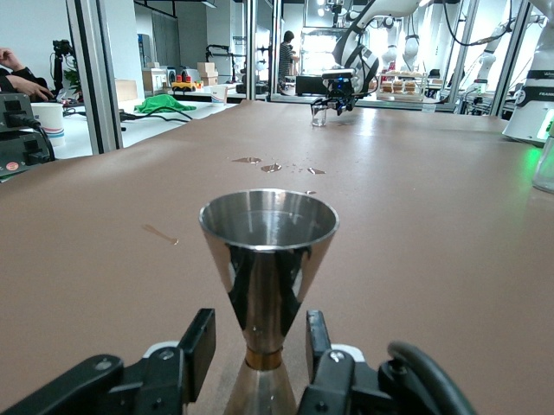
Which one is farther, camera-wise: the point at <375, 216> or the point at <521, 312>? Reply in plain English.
The point at <375, 216>, by depth.
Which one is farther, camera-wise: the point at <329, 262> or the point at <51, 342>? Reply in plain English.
The point at <329, 262>, by depth.
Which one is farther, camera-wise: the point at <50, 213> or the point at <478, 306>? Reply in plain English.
The point at <50, 213>, by depth.
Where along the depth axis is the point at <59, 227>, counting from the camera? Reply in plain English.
The depth is 13.9 in.
